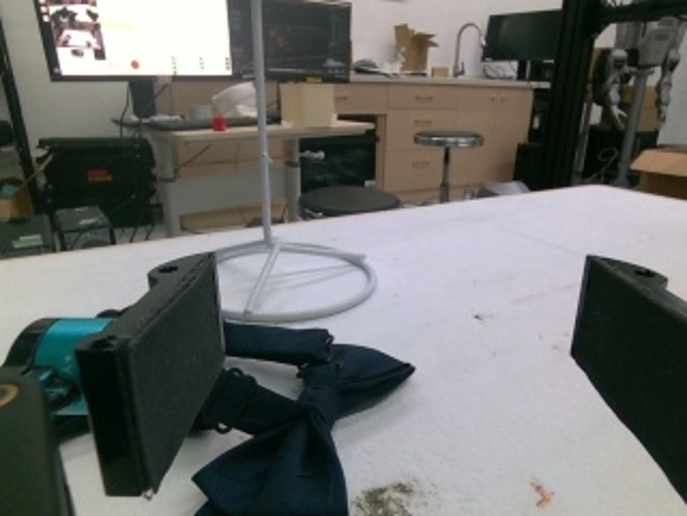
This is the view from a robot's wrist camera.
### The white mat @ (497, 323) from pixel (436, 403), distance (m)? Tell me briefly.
approx 0.09 meters

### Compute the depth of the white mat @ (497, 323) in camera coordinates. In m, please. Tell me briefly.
Close to 0.28 meters.

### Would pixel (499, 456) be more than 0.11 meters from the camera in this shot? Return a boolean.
True

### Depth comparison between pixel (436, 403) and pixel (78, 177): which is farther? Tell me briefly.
Pixel (78, 177), it's more distant.

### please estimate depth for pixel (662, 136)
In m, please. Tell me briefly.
3.96 meters or so.

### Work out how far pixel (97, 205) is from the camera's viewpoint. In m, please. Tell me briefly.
It's 2.55 meters away.

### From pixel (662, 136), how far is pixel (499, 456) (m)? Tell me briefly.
The distance is about 4.78 meters.

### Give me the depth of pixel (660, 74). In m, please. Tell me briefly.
About 3.23 meters from the camera.

